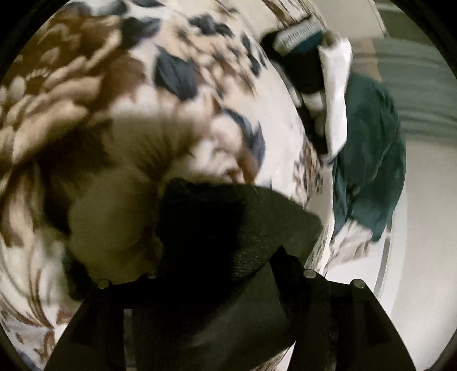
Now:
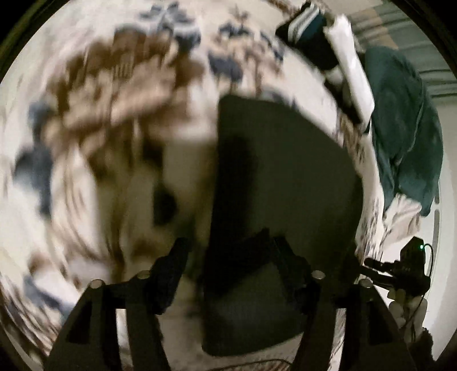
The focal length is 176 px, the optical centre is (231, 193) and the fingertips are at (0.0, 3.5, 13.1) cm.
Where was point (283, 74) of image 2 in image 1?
[255, 92]
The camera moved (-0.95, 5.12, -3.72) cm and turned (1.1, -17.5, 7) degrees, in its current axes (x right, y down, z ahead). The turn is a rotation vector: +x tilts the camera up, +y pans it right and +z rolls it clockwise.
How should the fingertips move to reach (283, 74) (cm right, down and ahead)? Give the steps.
Match in image 1: (255, 92)
Lens distortion: too large to triangulate
Depth: about 20.0 cm
Right of the camera: about 7.4 cm
Down from the camera: about -16.9 cm
From the fingertips = (right, down, depth) - fingertips = (7.4, -16.9, 20.0) - (0.0, 3.5, 13.1) = (7.4, -20.4, 6.9) cm
Between the fingers? no
